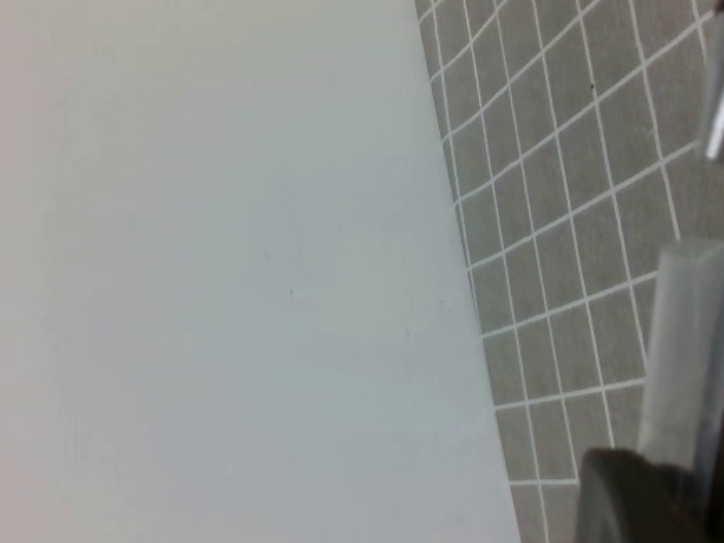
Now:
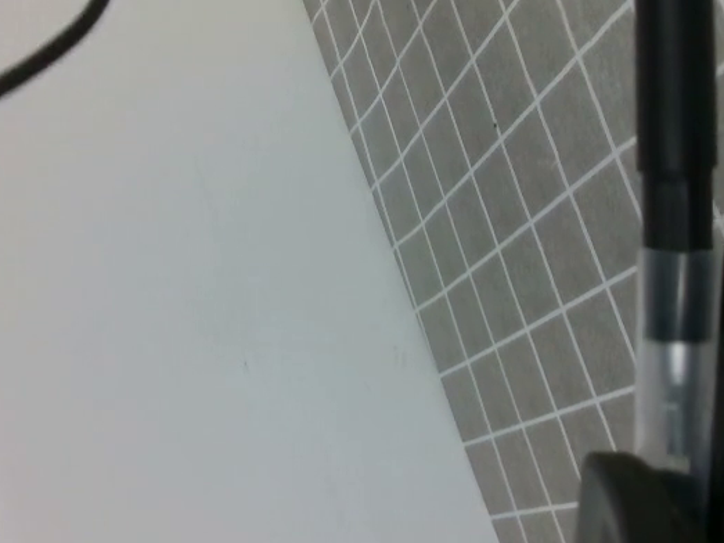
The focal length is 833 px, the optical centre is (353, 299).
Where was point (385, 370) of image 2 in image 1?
[431, 319]
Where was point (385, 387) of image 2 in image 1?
[428, 335]
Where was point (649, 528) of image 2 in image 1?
on the gripper
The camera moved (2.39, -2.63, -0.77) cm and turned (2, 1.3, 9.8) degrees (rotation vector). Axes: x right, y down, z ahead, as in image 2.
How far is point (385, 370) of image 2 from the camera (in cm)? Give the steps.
Same point in image 1: (431, 319)
Lens distortion: small
With the camera's turn undone = (431, 319) rotated by (-2, -1.3, -9.8) degrees = (417, 336)
Disparity in y = 336 − 370 = -34 px
Pixels from centre = 336 − 299 = 37 px
Depth = (focal length × move down − pixels from centre × move ahead) ÷ disparity = (833 × (-2.63) − 37 × (-0.77)) ÷ (-34) = (-2190.79 − (-28.49)) ÷ (-34) = -2162.3 ÷ (-34) = 63.6 cm
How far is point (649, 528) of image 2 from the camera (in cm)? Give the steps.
Same point in image 1: it moves with the camera, so can't triangulate
Depth ≈ 8.6 cm
